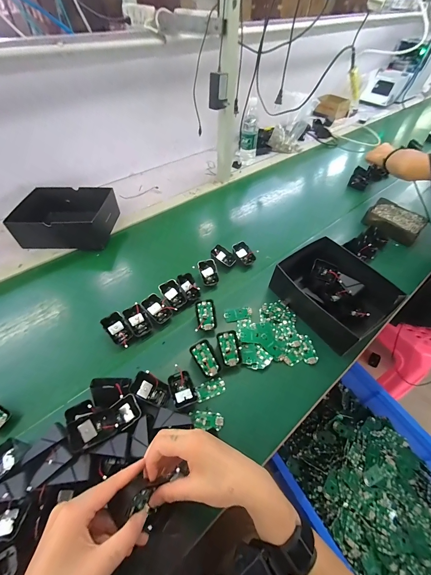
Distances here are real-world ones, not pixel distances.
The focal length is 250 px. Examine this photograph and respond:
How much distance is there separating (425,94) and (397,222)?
6.180ft

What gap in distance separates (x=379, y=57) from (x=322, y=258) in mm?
1909

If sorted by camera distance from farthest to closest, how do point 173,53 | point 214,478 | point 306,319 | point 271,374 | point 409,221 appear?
point 173,53, point 409,221, point 306,319, point 271,374, point 214,478

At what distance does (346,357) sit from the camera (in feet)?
1.762

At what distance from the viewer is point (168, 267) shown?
1.014m

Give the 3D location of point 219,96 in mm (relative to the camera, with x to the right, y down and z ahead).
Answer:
(13, -562, 747)

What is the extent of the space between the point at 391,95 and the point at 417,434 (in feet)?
6.377

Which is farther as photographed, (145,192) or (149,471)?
(145,192)

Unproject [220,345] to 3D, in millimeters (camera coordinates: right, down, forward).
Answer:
(10, 119, 519)

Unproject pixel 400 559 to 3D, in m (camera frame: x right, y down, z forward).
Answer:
(0.412, 0.605, 0.566)

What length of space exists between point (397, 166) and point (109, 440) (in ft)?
3.280

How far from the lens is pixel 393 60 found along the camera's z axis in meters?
1.646

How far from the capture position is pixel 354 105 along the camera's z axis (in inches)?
58.57

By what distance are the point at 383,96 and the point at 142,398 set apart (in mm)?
2181

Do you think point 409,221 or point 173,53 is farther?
point 173,53

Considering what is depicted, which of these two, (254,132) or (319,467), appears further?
(254,132)

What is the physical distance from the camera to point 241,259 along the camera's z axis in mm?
699

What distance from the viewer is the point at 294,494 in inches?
23.17

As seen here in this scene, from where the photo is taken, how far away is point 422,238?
785 mm

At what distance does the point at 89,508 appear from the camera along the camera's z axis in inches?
9.70

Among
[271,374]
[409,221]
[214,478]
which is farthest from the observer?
[409,221]

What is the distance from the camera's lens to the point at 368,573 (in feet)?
1.761

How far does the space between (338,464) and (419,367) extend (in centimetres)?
45.9
